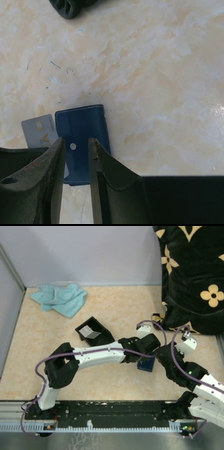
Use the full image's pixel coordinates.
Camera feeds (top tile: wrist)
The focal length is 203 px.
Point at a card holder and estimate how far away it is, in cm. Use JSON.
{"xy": [82, 135], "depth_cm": 27.5}
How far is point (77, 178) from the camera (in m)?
0.28
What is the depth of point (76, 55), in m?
0.31
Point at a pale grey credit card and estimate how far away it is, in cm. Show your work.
Position in the image: (39, 131)
Edge pixels: (25, 136), (55, 128)
Apparent size = √((55 − 25)² + (136 − 128)²) = 31 px
Physical size ≈ 3.8 cm
Depth = focal length × physical size / apparent size = 203 × 3.8 / 31 = 24.9 cm
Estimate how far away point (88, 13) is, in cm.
30.7
